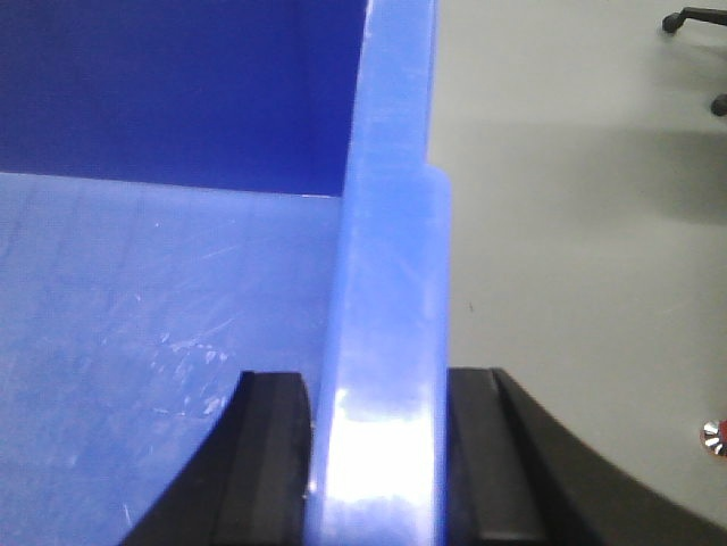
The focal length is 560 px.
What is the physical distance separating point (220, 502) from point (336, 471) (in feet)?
0.075

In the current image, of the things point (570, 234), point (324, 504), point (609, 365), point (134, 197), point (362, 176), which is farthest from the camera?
point (570, 234)

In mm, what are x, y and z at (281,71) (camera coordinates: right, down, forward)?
(-34, -75, 232)

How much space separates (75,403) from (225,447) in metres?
0.218

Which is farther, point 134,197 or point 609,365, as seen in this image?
point 609,365

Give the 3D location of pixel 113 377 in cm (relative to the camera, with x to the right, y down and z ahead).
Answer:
(-11.8, 5.8, 26.9)

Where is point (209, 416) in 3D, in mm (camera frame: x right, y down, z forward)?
(-70, 74, 259)

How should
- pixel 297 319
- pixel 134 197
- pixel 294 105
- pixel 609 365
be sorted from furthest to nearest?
pixel 609 365, pixel 134 197, pixel 297 319, pixel 294 105

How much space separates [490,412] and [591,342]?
1.227 meters

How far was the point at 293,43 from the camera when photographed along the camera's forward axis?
0.224 metres

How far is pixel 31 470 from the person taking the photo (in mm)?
257

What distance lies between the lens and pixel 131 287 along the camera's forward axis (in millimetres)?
291

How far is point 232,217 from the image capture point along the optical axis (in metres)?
0.312

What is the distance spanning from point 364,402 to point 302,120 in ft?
0.570

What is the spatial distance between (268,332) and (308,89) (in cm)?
11.9

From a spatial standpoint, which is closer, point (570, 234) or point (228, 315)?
point (228, 315)

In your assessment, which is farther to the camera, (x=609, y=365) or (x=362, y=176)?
(x=609, y=365)

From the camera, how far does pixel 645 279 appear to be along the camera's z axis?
1328mm

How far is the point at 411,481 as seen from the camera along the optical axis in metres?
0.092

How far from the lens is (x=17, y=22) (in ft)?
0.725

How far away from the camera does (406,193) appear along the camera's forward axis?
0.118 m

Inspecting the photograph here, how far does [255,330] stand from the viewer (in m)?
0.281

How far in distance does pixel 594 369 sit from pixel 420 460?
48.01 inches
